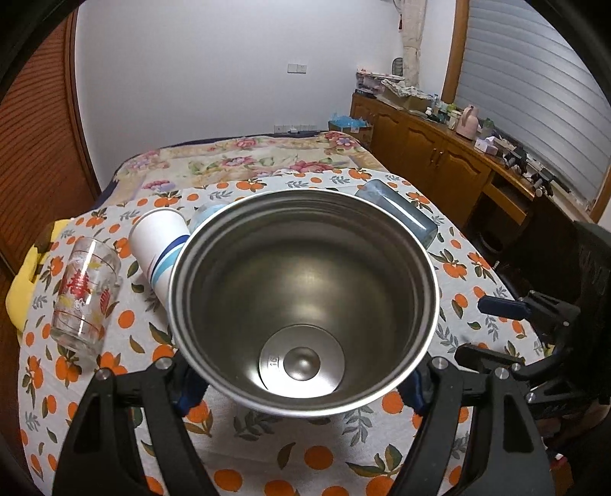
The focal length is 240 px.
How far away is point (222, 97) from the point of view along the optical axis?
5.133ft

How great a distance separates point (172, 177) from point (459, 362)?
106.9cm

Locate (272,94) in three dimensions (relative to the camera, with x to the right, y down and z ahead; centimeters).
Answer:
(-27.6, -138.7, 169.7)

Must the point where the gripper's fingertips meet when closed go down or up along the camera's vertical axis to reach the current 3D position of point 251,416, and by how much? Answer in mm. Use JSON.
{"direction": "down", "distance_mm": 87}

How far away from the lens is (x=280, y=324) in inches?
5.20

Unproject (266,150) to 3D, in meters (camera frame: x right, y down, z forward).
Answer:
(-0.191, -0.525, 1.110)

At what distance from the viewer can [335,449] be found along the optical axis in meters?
0.127

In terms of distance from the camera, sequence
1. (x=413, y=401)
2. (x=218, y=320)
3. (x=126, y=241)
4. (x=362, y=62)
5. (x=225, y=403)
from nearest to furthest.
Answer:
(x=413, y=401) → (x=218, y=320) → (x=225, y=403) → (x=126, y=241) → (x=362, y=62)

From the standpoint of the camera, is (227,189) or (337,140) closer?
(227,189)

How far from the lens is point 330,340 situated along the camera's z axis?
12.9 cm

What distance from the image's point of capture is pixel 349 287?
0.127 meters

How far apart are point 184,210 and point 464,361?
0.359 metres

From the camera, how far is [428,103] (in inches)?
53.36

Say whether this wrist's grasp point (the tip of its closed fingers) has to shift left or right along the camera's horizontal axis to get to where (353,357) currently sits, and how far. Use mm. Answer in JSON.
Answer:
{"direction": "right", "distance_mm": 27}

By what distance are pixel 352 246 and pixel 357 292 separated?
1.01 inches

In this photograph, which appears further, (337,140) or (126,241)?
(337,140)

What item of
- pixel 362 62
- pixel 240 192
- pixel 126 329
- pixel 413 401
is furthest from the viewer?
pixel 362 62

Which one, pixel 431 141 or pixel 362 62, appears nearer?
pixel 431 141

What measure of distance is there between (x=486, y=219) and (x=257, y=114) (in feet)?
6.433

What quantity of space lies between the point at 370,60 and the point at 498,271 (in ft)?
7.063

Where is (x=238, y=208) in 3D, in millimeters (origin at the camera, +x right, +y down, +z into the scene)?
(-30, -21, 103)

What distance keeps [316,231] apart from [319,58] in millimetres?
2221

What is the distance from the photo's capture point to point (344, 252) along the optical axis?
12.4 centimetres

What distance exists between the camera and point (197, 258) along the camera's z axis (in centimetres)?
9.3

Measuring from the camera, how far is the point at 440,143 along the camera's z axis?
1186 mm

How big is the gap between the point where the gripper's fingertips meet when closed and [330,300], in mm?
17

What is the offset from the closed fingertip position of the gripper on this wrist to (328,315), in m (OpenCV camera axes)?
(0.014, 0.001, 0.002)
